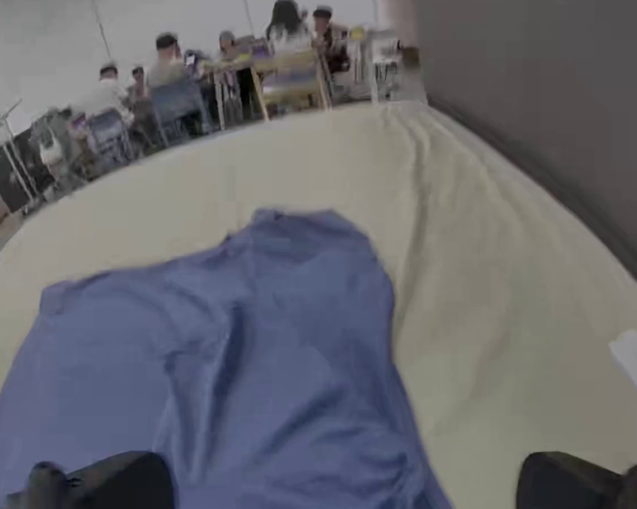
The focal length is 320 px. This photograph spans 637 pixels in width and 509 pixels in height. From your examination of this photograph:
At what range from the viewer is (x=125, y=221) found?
0.712 m

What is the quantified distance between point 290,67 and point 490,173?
7.798ft

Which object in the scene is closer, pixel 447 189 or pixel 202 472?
pixel 202 472

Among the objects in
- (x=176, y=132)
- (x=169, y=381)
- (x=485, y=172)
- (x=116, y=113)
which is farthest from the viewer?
(x=176, y=132)

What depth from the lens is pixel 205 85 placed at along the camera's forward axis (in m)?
2.835

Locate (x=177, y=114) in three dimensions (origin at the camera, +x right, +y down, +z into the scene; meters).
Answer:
(-1.402, -1.439, 2.855)

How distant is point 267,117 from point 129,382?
2694 mm

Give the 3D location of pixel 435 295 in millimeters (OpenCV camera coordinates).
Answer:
(133, 44, 344)

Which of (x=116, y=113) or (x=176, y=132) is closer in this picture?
(x=116, y=113)

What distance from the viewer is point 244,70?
12.029 ft

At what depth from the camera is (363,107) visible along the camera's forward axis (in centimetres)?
110.4

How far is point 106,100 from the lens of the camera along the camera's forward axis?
2.651 m

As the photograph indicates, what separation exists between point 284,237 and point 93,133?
3.622 m

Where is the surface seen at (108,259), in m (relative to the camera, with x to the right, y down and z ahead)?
(-0.435, -0.006, 0.578)

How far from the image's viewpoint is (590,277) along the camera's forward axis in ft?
1.034

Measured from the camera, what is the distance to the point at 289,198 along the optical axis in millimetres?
589

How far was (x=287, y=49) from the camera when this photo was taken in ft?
7.470

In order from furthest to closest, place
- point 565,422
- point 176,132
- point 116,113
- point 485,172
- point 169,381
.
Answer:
point 176,132
point 116,113
point 485,172
point 169,381
point 565,422

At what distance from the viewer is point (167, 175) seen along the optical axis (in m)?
0.923

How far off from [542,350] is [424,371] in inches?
5.10

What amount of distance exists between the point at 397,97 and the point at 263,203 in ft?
11.985

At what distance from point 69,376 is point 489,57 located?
98.8cm

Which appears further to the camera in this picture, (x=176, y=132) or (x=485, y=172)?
(x=176, y=132)
